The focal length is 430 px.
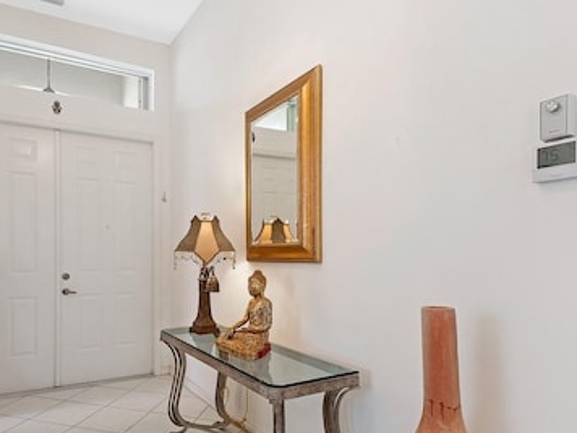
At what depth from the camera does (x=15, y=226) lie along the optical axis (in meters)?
3.19

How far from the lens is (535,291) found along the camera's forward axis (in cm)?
141

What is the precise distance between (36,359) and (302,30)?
3224mm

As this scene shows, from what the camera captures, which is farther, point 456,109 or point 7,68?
point 7,68

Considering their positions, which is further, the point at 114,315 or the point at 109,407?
the point at 114,315

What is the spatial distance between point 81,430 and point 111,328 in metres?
1.15

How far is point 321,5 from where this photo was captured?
2.24 meters

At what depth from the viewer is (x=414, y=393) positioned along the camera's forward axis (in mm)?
1733

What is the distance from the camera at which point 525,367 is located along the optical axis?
56.0 inches

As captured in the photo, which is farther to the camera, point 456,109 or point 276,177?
point 276,177

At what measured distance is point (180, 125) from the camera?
3.81 meters

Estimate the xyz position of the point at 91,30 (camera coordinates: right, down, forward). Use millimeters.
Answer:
(-1786, -1685, 3624)

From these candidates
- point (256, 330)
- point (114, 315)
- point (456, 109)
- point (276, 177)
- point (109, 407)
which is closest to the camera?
point (456, 109)

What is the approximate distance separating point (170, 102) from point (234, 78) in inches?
49.9

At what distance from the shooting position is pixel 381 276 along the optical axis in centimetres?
189

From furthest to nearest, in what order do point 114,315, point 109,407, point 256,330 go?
point 114,315
point 109,407
point 256,330

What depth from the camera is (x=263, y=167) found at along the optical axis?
8.65 feet

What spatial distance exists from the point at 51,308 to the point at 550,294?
344 cm

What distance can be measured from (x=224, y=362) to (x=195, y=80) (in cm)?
246

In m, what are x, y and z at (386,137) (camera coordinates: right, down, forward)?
(0.39, -0.33, 1.89)

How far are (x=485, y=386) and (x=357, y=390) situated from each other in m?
0.62

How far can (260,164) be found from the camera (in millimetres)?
2666

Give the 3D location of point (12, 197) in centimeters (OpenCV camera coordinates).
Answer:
(-229, -17, 319)
